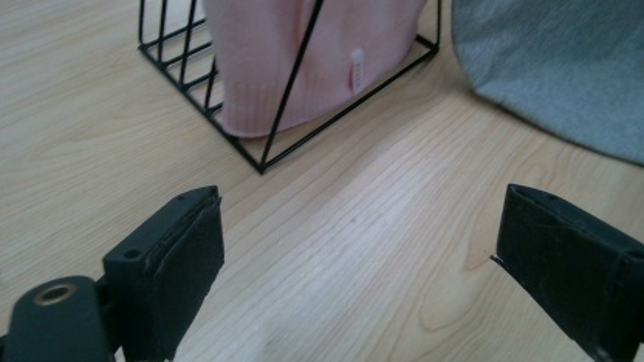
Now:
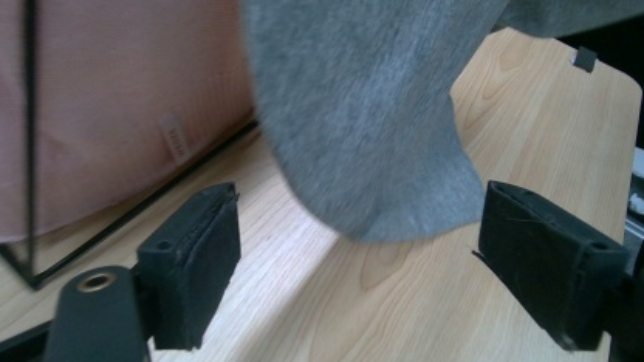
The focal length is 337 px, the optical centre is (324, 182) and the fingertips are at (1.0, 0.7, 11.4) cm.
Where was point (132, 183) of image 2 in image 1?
[322, 105]
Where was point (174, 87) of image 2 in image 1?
[370, 24]
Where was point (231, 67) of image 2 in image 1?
[404, 14]
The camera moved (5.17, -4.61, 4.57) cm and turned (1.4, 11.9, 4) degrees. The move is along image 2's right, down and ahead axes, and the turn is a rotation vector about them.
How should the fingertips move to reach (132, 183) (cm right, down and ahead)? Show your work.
Match in image 1: (322, 105)
Lens distortion: small
Without the rotation = (322, 105) rotated by (-1.4, -11.9, -4) degrees = (246, 115)
Shift in x = 246 − 132 = 114 px
Pixels from centre = 246 − 324 = -78 px
Depth = (focal length × move right − pixels from centre × move ahead) ÷ shift = (337 × 5.17 − (-78) × 4.57) ÷ 114 = (1742.29 − (-356.46)) ÷ 114 = 2098.75 ÷ 114 = 18.4 cm
Right of the camera = (x − centre x) × depth ÷ focal length = (132 − 324) × 18.4 ÷ 337 = -10.5 cm
Down from the camera = (y − centre y) × depth ÷ focal length = (183 − 182) × 18.4 ÷ 337 = 0.1 cm
From the fingertips = (right, down, depth) − fingertips = (-10.5, 0.1, 18.4) − (1.0, 0.7, 11.4) = (-11.5, -0.6, 7.0) cm
Would closing now pinch that exact spot? no
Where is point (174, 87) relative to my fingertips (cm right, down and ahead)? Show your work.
Match in image 1: (370, 24)
Lens distortion: small
Without the rotation = (370, 24) rotated by (-1.4, -11.9, -4) degrees = (289, 34)
Shift in x = 289 − 174 = 115 px
Pixels from centre = 289 − 324 = -35 px
Depth = (focal length × move right − pixels from centre × move ahead) ÷ shift = (337 × 5.17 − (-35) × 4.57) ÷ 115 = (1742.29 − (-159.95)) ÷ 115 = 1902.24 ÷ 115 = 16.5 cm
Right of the camera = (x − centre x) × depth ÷ focal length = (174 − 324) × 16.5 ÷ 337 = -7.3 cm
Down from the camera = (y − centre y) × depth ÷ focal length = (87 − 182) × 16.5 ÷ 337 = -4.7 cm
From the fingertips = (right, down, depth) − fingertips = (-7.3, -4.7, 16.5) − (1.0, 0.7, 11.4) = (-8.3, -5.4, 5.1) cm
Would closing now pinch that exact spot? no
